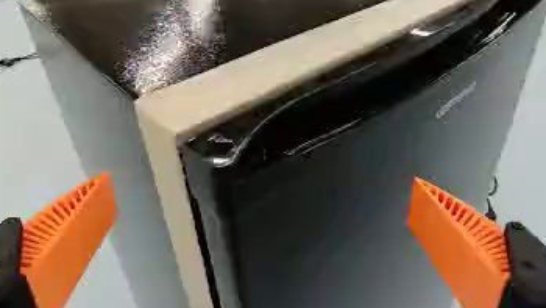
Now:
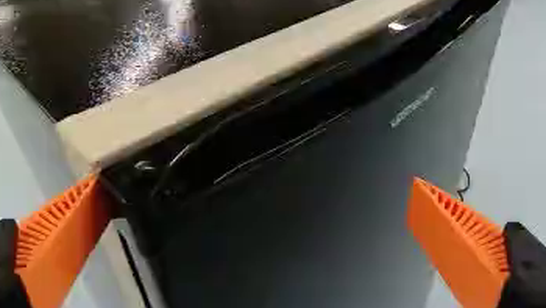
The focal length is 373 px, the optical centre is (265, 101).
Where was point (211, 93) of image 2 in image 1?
[271, 78]
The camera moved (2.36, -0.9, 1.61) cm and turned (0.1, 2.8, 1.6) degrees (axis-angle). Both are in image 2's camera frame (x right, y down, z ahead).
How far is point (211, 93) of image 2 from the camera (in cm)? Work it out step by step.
Match in image 1: (271, 78)
Lens distortion: small
With the camera's turn undone = (271, 78) rotated by (-0.1, -2.8, -1.6) degrees = (252, 79)
Disparity in x = 252 − 211 = 41 px
Pixels from centre = 252 − 265 = -13 px
Depth = (focal length × move right − pixels from centre × move ahead) ÷ disparity = (373 × 2.36 − (-13) × 1.61) ÷ 41 = (880.28 − (-20.93)) ÷ 41 = 901.21 ÷ 41 = 22.0 cm
